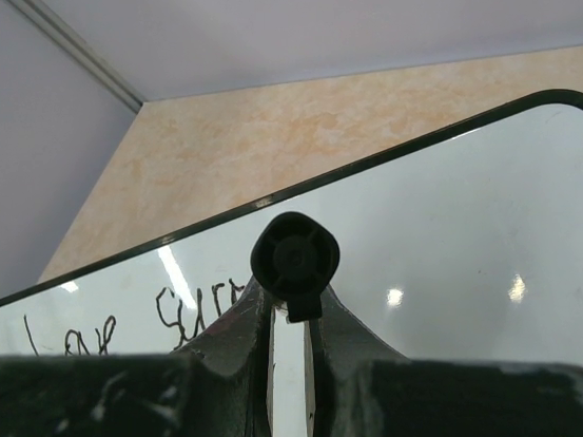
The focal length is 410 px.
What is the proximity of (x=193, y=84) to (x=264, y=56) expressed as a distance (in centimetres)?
19.0

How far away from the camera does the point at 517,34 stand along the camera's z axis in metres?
0.44

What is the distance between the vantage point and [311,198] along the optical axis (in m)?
0.20

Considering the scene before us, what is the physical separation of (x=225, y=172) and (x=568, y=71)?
0.43 m

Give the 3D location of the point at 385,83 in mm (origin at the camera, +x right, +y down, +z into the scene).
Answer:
(120, -172, 523)

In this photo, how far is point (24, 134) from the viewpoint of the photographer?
72.3cm

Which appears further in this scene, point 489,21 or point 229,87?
point 229,87

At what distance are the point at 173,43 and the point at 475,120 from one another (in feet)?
2.04

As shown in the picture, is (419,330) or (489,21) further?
(489,21)

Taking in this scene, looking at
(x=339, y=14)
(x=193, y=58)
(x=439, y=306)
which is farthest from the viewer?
(x=193, y=58)

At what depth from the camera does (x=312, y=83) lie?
599 millimetres

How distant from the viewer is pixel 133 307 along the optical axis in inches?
9.67

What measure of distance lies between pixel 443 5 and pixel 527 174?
1.185 ft

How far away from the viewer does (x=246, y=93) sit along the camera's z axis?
0.67 meters

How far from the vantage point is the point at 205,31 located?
0.62 m

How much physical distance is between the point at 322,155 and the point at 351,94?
101 mm

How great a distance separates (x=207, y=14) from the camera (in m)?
0.59

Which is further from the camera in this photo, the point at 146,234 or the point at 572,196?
the point at 146,234

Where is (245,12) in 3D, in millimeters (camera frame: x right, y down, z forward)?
(-63, -280, 559)

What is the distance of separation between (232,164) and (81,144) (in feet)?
1.26

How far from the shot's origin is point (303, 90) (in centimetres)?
60.3

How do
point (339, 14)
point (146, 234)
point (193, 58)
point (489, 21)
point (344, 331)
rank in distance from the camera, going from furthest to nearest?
point (193, 58)
point (146, 234)
point (339, 14)
point (489, 21)
point (344, 331)

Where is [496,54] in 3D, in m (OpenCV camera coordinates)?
(0.238, -0.191, 0.470)
